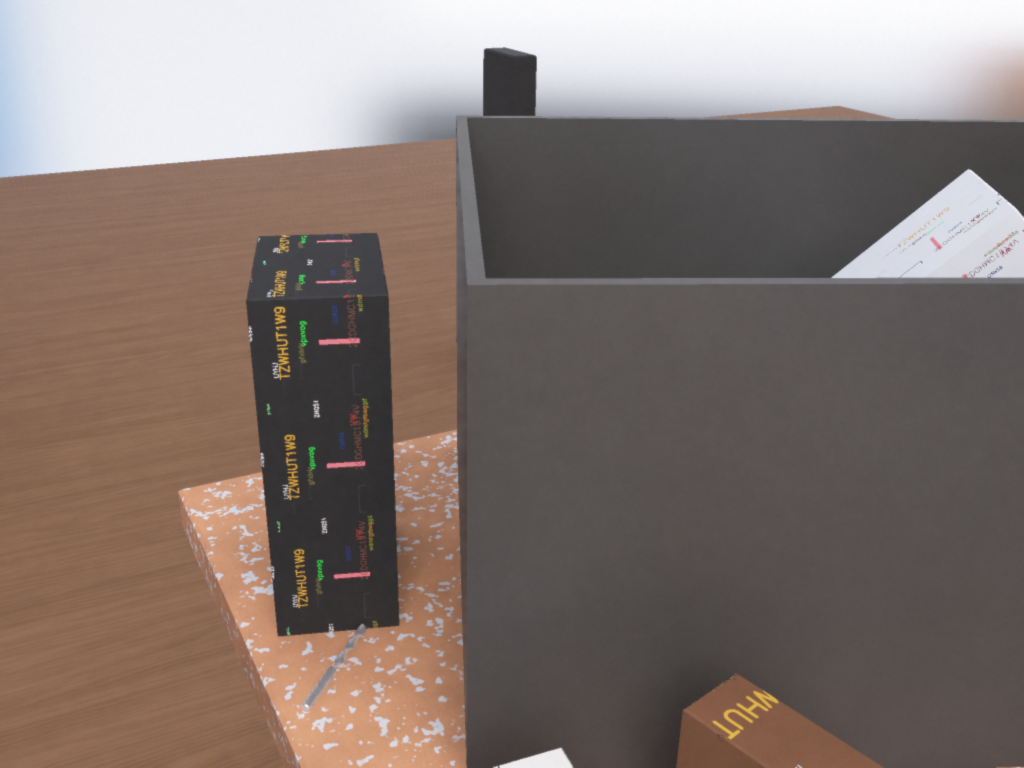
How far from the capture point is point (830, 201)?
64.0cm

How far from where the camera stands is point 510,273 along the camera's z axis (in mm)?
647

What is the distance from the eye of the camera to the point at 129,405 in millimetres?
2381

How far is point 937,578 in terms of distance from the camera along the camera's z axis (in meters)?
0.401

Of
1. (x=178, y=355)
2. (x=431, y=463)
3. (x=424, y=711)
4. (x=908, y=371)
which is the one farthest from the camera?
(x=178, y=355)

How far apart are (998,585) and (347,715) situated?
0.281 meters

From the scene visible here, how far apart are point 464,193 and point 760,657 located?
0.228 metres

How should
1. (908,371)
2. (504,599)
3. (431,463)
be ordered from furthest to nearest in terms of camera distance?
1. (431,463)
2. (504,599)
3. (908,371)

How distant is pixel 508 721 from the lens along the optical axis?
16.46 inches

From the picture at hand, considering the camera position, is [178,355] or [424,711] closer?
[424,711]

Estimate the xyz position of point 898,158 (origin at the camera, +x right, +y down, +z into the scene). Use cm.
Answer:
(23.6, -13.8, 63.2)

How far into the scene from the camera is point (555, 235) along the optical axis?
0.639m

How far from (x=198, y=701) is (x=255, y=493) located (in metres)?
0.997

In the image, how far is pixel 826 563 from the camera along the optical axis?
39.5 centimetres

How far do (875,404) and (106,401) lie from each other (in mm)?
2295

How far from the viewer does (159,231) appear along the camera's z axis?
3.630 metres

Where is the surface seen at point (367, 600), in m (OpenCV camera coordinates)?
(-0.072, 0.108, 0.515)

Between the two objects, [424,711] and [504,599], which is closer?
[504,599]

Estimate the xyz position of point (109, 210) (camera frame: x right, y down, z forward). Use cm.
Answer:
(-150.2, -64.7, 386.1)

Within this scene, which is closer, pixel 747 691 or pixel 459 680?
pixel 747 691

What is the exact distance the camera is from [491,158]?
616 millimetres

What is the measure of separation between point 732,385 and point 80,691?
1.434m

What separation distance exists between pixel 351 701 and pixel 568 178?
1.071 feet
